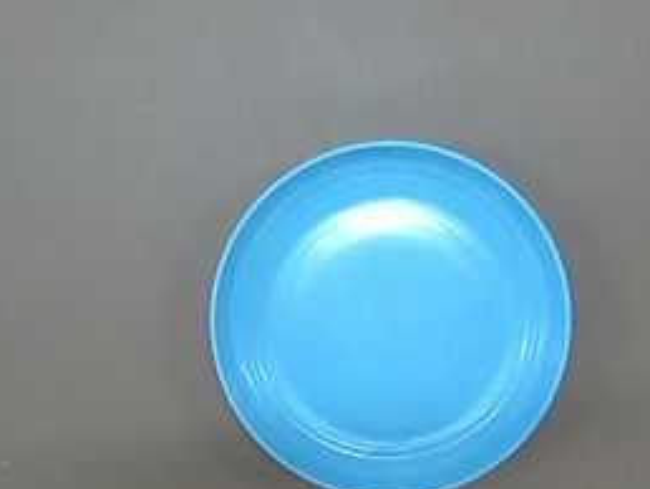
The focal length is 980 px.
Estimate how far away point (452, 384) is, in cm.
55.3
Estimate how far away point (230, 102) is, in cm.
54.9
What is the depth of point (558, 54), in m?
0.549
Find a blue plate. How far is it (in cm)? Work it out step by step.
Pixel: (391, 318)
Edges: (212, 320), (570, 320)
Size in pixels = 570 - 212 = 358 px
Physical size ≈ 19.6 cm
Depth = focal length · physical size / size in pixels = 980 · 19.6 / 358 = 53.7 cm
